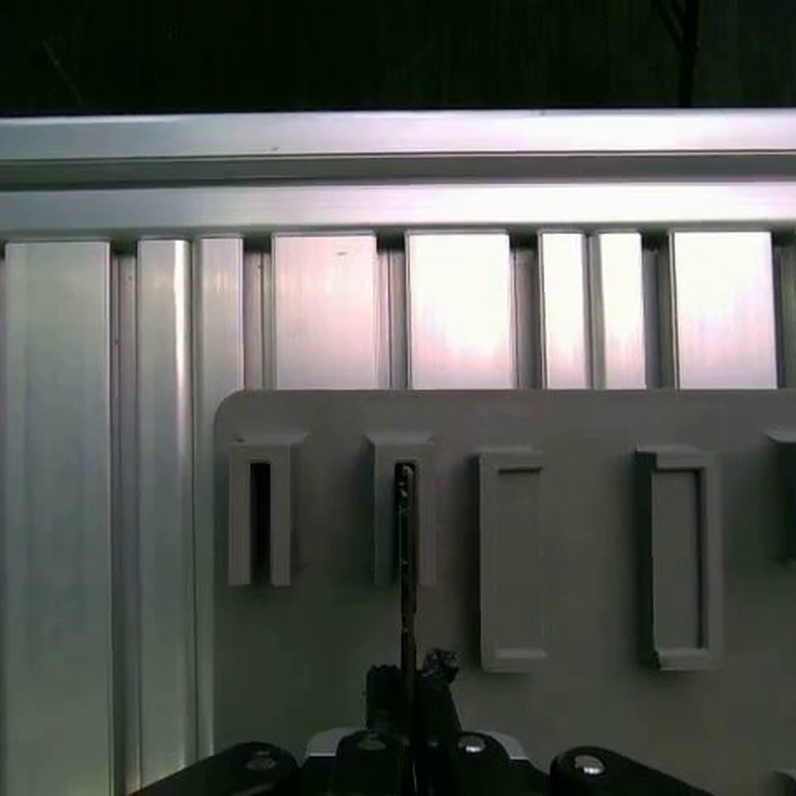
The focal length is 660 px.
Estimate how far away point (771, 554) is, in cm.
18.7
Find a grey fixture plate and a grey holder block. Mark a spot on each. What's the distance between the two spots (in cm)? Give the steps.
Grey fixture plate: pixel (609, 592), depth ≈ 18.6 cm
Grey holder block: pixel (679, 480), depth ≈ 17.9 cm
Gap in the image plane ≈ 3.7 cm
Depth gap = 18.6 - 17.9 = 0.7 cm
Total distance = √(gap in the image plane² + depth gap²) = √(3.7² + 0.7²) = 3.8 cm
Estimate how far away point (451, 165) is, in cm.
19.5
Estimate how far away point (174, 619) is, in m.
0.189
